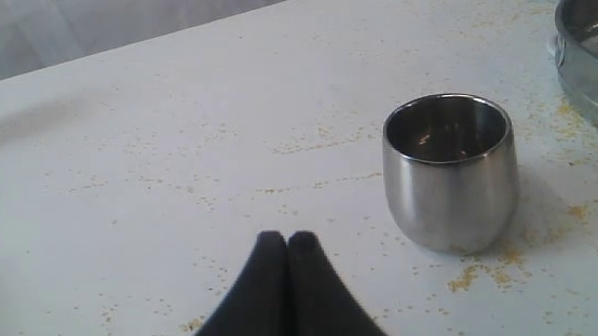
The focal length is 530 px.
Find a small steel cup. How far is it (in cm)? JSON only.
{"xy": [449, 151], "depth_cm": 32.6}
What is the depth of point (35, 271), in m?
0.387
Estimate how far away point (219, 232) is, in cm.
37.3
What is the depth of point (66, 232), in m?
0.414
